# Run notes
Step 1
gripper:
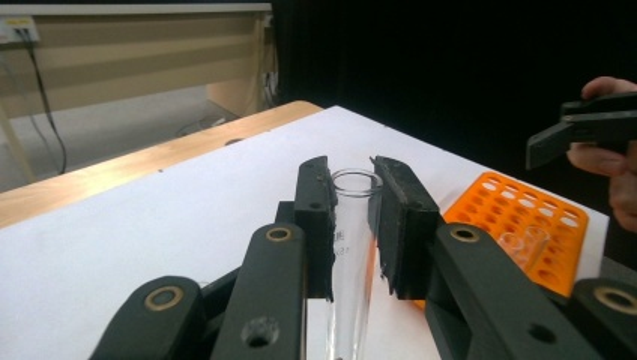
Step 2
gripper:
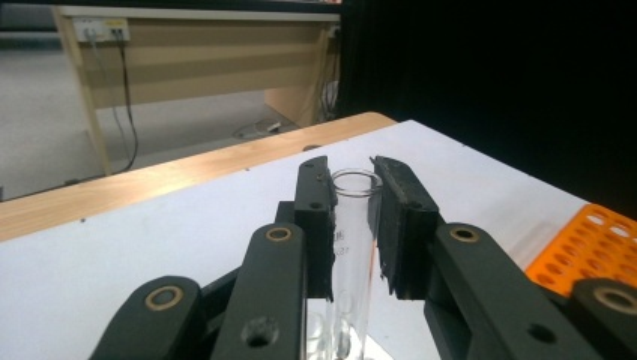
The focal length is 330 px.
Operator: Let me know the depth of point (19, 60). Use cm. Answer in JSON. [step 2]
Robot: {"answer_cm": 268}
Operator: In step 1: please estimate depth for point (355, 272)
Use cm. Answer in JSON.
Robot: {"answer_cm": 9}
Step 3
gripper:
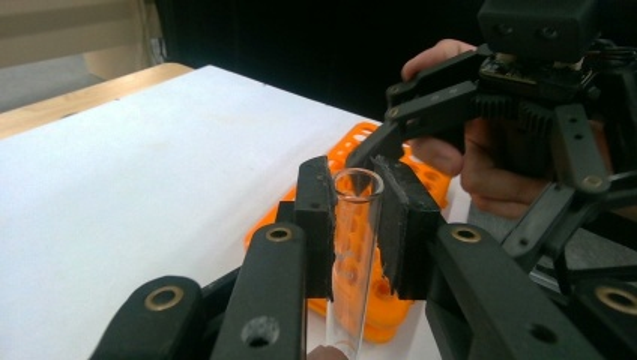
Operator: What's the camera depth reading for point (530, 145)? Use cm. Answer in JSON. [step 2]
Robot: {"answer_cm": 109}
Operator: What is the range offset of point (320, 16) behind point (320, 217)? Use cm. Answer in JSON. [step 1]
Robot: {"answer_cm": 132}
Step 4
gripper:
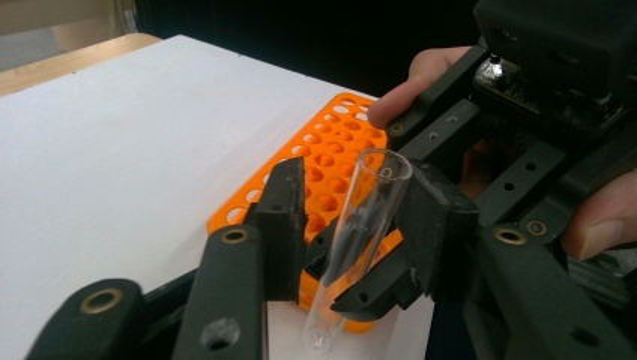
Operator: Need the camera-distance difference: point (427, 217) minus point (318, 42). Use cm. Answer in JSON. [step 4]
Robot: {"answer_cm": -104}
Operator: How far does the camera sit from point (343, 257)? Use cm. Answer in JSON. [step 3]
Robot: {"answer_cm": 9}
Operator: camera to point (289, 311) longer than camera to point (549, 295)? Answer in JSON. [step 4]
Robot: {"answer": true}
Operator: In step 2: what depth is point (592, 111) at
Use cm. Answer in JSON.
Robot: {"answer_cm": 93}
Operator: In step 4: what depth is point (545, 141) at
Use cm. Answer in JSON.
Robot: {"answer_cm": 12}
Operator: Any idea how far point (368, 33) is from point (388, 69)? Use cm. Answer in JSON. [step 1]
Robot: {"answer_cm": 17}
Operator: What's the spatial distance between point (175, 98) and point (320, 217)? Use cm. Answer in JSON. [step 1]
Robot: {"answer_cm": 251}
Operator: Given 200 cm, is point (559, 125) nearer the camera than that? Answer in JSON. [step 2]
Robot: {"answer": true}
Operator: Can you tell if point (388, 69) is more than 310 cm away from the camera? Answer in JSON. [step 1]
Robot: {"answer": false}
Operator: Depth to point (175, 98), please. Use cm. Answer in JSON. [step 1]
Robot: {"answer_cm": 230}
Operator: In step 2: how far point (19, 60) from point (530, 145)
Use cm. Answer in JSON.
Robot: {"answer_cm": 366}
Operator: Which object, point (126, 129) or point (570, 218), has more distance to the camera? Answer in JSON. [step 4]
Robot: {"answer": "point (126, 129)"}
